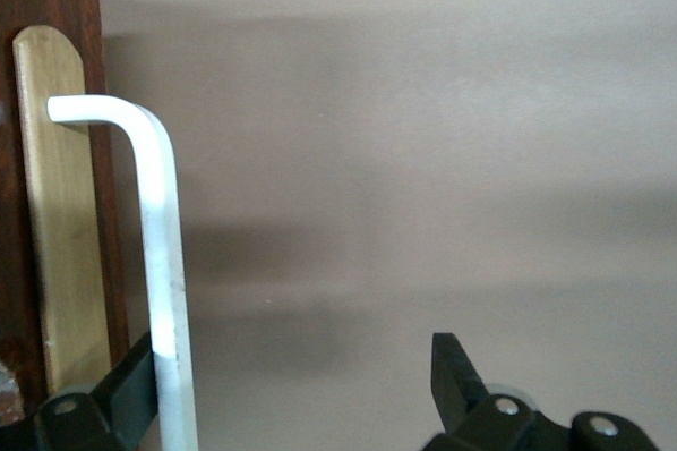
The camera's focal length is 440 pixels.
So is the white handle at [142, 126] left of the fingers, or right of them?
Left.
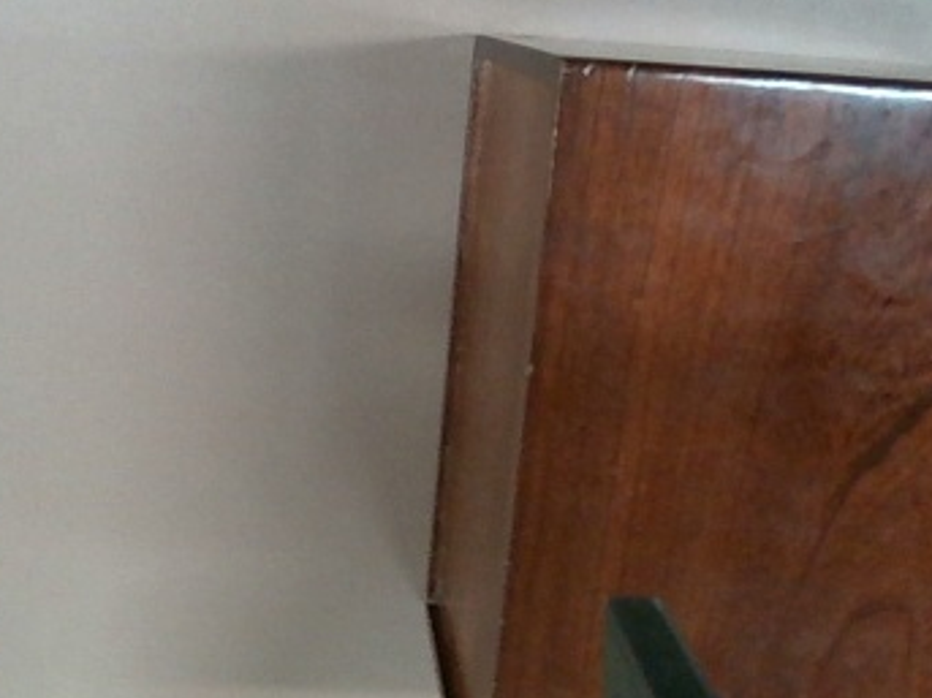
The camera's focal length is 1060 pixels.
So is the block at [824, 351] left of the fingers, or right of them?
Right.
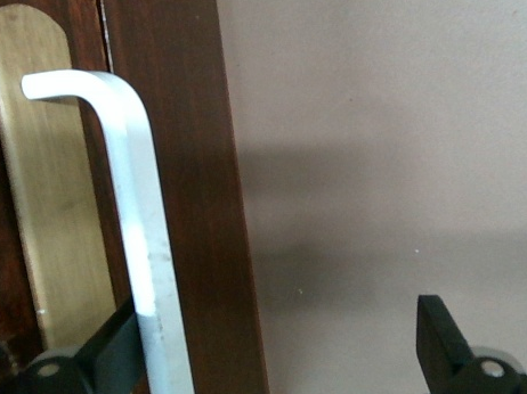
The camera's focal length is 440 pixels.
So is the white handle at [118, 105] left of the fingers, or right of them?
Left.
